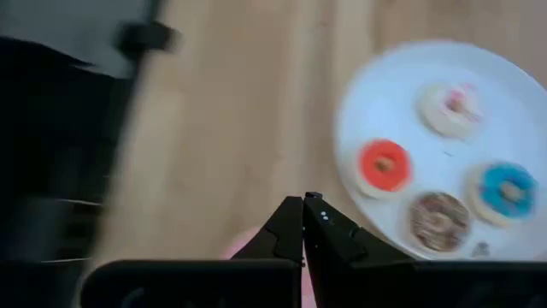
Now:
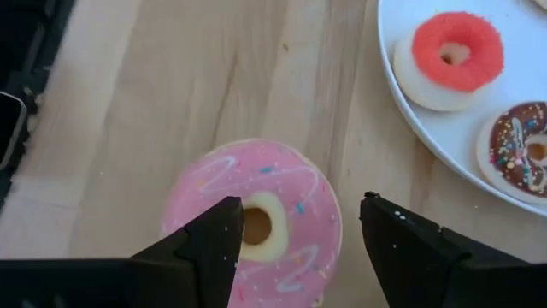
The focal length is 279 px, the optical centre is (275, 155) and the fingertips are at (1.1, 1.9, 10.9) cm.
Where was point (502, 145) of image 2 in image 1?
[415, 221]
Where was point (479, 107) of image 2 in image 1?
[401, 195]
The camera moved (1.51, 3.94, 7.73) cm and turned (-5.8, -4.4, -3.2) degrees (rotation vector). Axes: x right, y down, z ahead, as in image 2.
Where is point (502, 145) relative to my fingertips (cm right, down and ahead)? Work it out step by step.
In image 1: (415, 221)
Lens distortion: small
Without the rotation = (415, 221) rotated by (5.8, 4.4, 3.2) degrees = (436, 202)
Shift in x = 436 - 502 = -66 px
Pixels from centre = 436 - 275 = 161 px
Depth = (focal length · move right - pixels from centre · move ahead) / shift = (279 · 1.51 - 161 · 7.73) / (-66) = (421.29 - 1244.53) / (-66) = -823.24 / (-66) = 12.5 cm
Right of the camera = (x - centre x) · depth / focal length = (502 - 275) · 12.5 / 279 = 10.2 cm
Down from the camera = (y - centre y) · depth / focal length = (145 - 155) · 12.5 / 279 = -0.4 cm
From the fingertips = (right, down, depth) - fingertips = (10.2, -0.4, 12.5) - (1.1, 1.9, 10.9) = (9.1, -2.3, 1.6) cm
Between the fingers? no
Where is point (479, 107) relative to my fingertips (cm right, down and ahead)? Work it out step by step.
In image 1: (401, 195)
Lens distortion: small
Without the rotation = (401, 195) rotated by (5.8, 4.4, 3.2) degrees = (424, 175)
Shift in y = 175 - 107 = 68 px
Pixels from centre = 175 - 155 = 20 px
Depth = (focal length · move down - pixels from centre · move ahead) / shift = (279 · 3.94 - 20 · 7.73) / 68 = (1099.26 - 154.6) / 68 = 944.66 / 68 = 13.9 cm
Right of the camera = (x - centre x) · depth / focal length = (479 - 275) · 13.9 / 279 = 10.2 cm
Down from the camera = (y - centre y) · depth / focal length = (107 - 155) · 13.9 / 279 = -2.4 cm
From the fingertips = (right, down, depth) - fingertips = (10.2, -2.4, 13.9) - (1.1, 1.9, 10.9) = (9.1, -4.3, 3.0) cm
Between the fingers? no
